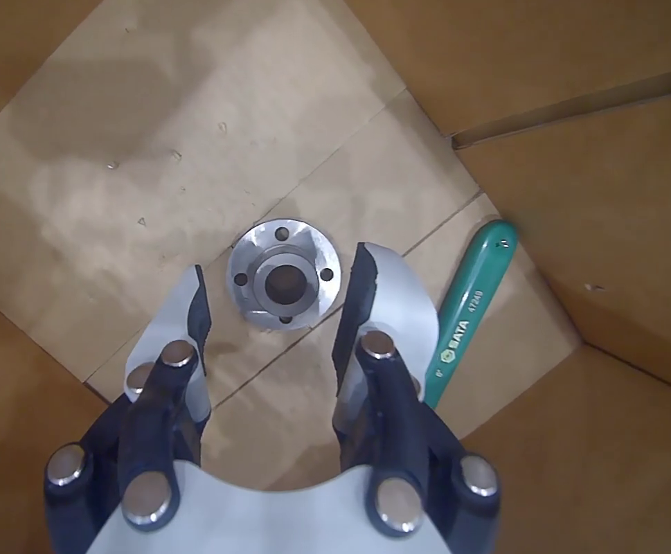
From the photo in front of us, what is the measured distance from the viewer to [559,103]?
103mm

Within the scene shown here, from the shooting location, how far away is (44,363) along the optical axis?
0.472 feet

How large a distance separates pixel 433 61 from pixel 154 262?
0.149m

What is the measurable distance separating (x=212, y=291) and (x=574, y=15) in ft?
0.524

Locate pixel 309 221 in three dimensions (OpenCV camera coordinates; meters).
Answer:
(-0.014, -0.027, 0.162)

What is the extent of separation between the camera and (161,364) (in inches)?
3.16

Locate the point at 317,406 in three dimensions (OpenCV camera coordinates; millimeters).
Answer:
(-11, 73, 188)

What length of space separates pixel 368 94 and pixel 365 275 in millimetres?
93

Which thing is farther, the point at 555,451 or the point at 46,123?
the point at 555,451

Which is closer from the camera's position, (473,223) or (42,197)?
(42,197)

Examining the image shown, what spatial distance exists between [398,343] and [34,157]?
0.174 m

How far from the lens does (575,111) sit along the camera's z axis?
4.01 inches

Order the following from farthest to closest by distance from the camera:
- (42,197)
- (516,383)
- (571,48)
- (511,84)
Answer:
(516,383)
(42,197)
(511,84)
(571,48)

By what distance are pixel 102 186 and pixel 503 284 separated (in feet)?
0.688

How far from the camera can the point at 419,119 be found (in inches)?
6.37

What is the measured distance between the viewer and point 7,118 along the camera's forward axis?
122 mm

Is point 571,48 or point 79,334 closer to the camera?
point 571,48

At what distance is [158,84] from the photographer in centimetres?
13.3

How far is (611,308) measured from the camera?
16.0 cm

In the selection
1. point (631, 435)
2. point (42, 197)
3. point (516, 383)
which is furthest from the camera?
point (516, 383)

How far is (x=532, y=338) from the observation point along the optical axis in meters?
0.201

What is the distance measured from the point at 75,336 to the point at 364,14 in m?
0.204

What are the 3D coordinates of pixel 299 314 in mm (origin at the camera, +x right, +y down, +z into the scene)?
(-19, 19, 167)
